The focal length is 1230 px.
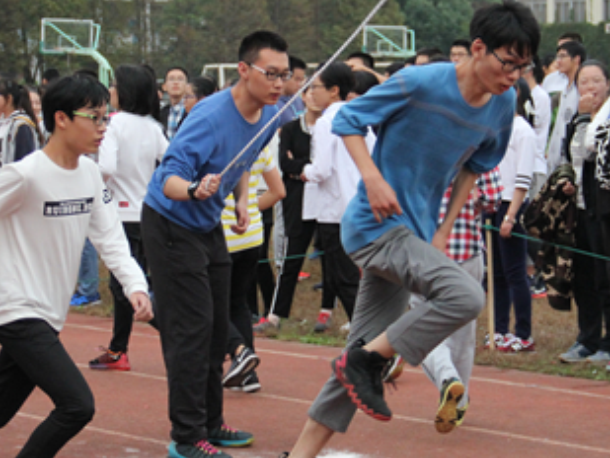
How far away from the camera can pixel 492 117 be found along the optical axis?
5.34 metres

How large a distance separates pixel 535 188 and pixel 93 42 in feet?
151

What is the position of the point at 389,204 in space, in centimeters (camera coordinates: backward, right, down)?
(-504, 35, -10)

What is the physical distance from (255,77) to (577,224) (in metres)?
4.22

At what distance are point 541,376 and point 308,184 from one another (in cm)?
268

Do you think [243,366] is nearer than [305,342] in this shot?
Yes

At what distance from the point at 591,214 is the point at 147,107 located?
341 cm

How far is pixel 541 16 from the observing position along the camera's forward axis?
67384mm

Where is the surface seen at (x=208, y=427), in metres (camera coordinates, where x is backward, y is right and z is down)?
(-6.59, -0.51, 1.06)

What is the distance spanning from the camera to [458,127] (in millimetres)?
5274

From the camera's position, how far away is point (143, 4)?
61097 mm

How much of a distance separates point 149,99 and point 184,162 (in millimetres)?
3021

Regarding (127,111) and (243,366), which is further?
(127,111)

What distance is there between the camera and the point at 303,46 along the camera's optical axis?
63498 millimetres

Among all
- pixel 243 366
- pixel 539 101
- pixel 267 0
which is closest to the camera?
pixel 243 366

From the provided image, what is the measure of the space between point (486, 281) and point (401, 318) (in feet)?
17.7

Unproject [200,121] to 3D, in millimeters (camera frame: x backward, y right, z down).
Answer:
(-6152, -521, -536)

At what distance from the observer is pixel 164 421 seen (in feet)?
24.1

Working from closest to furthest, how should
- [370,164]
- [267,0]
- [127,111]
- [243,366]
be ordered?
1. [370,164]
2. [243,366]
3. [127,111]
4. [267,0]

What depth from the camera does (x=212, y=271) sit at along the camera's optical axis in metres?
6.38

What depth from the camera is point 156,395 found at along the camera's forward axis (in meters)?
8.14

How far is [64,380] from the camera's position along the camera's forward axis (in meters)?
5.27

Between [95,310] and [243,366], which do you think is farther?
[95,310]
